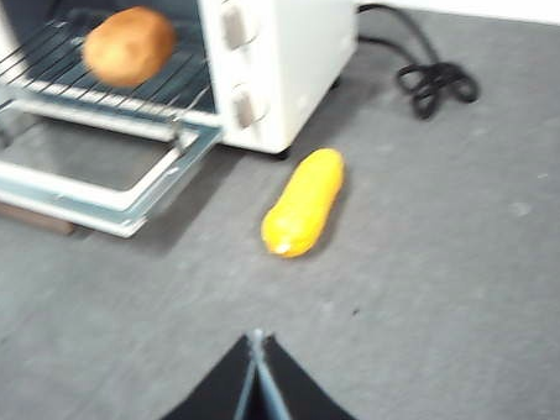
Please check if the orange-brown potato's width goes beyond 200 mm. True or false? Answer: False.
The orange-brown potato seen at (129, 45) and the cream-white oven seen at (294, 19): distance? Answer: Approximately 149 mm.
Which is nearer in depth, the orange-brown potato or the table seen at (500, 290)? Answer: The table is closer to the camera.
